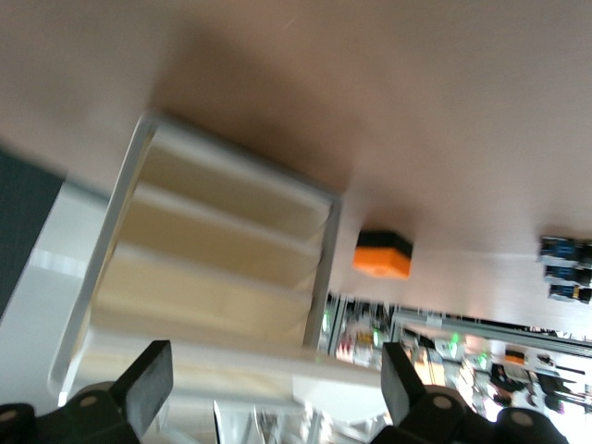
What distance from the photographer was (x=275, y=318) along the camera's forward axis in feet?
1.52

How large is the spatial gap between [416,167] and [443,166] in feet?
0.09

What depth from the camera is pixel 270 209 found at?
0.48m

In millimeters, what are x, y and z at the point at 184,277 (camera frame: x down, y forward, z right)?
(59, 409, -131)

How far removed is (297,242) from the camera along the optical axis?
1.570 feet

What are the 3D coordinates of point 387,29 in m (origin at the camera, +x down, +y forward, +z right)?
(-0.126, 0.228, 0.057)

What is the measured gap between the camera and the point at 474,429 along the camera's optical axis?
3.92 inches

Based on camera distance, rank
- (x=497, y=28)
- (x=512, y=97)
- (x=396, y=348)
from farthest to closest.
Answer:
1. (x=512, y=97)
2. (x=497, y=28)
3. (x=396, y=348)

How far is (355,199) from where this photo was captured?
0.51 metres

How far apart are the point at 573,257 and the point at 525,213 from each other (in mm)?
110

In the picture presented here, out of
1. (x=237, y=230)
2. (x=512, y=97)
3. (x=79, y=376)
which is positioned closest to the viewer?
(x=512, y=97)

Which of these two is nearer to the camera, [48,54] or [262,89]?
[262,89]

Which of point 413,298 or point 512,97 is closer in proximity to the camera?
point 512,97

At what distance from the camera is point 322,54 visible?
0.26 m

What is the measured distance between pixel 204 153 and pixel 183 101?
0.07m

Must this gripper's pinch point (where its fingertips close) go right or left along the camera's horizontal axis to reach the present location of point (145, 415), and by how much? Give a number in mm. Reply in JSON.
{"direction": "left", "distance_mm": 44}

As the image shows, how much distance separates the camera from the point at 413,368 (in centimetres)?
12.6

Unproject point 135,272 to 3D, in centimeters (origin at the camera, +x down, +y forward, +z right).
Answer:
(5.0, 38.3, -17.5)

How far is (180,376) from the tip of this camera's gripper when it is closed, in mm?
272

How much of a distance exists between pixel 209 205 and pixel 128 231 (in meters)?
0.09

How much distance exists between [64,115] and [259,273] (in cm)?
33.9

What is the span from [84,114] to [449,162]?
449 mm

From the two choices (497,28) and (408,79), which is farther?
(408,79)

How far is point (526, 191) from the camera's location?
373mm

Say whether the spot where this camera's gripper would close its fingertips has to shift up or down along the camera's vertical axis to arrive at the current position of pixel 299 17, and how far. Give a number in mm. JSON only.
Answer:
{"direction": "up", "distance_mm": 201}

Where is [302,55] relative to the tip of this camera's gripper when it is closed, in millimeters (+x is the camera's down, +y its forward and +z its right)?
(-191, 106, 13)

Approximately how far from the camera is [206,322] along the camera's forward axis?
16.68 inches
